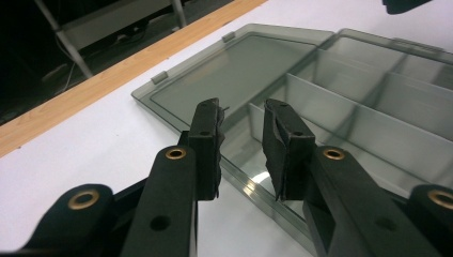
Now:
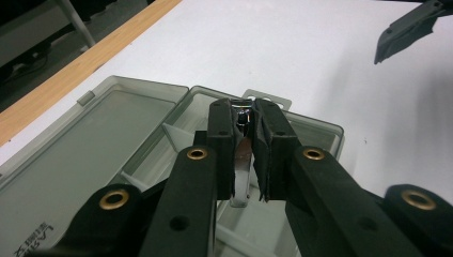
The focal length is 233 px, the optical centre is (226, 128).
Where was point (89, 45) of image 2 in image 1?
[180, 25]
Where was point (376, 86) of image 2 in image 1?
out of view
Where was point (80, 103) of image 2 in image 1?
[224, 39]
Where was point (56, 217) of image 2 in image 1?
hidden
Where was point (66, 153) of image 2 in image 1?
[215, 71]
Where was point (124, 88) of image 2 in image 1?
[259, 34]
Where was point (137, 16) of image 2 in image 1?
out of view
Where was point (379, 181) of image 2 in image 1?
out of view
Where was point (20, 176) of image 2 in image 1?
[180, 80]
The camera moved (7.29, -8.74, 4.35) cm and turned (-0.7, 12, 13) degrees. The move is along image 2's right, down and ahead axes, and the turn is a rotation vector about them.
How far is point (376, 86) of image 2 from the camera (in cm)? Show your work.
Match in image 1: out of view, so can't triangulate
Depth ≈ 24.1 cm
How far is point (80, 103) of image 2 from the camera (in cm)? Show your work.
Match in image 1: (224, 39)
Lens distortion: small
Without the rotation = (224, 39) rotated by (0.7, -12, -13) degrees = (153, 41)
Disparity in x = 153 − 80 = 73 px
Pixels from centre = 153 − 226 = -73 px
Depth = (focal length × move right − pixels from centre × move ahead) / disparity = (233 × 7.29 − (-73) × 4.35) / 73 = (1698.57 − (-317.55)) / 73 = 2016.12 / 73 = 27.6 cm
